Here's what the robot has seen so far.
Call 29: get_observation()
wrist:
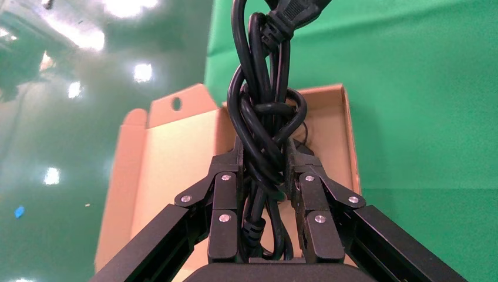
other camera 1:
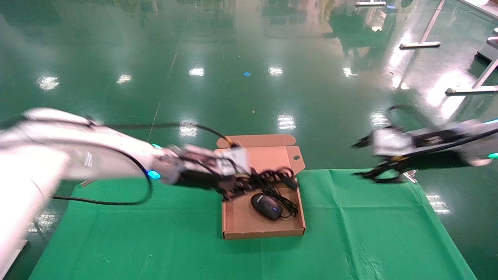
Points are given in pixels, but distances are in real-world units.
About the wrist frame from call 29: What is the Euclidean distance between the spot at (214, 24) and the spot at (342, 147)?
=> about 35.0cm
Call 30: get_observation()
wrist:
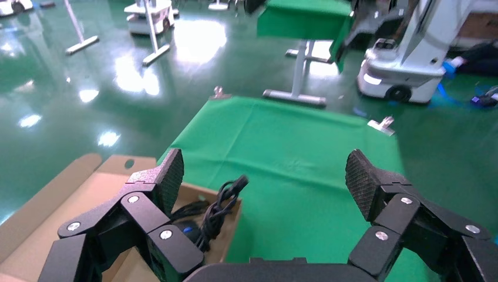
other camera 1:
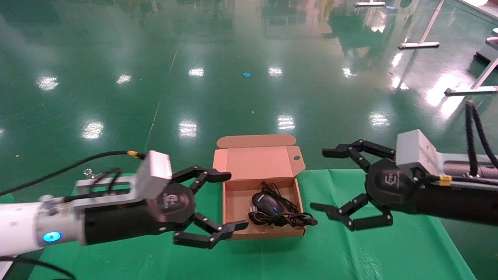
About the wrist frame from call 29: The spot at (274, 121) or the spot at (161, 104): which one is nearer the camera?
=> the spot at (274, 121)
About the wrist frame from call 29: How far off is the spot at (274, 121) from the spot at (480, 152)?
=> about 28.4cm
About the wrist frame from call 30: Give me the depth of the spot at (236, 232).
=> about 49.1cm
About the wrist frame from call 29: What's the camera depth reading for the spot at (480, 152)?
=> about 28.8cm
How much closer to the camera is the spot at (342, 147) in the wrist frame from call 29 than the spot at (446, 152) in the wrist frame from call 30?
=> 134.4cm
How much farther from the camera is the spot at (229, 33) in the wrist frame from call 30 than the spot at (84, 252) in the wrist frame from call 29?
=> 279.3cm
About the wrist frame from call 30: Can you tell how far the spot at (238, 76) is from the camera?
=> about 241.9cm
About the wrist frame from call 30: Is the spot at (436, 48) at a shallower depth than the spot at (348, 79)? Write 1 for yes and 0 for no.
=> 1
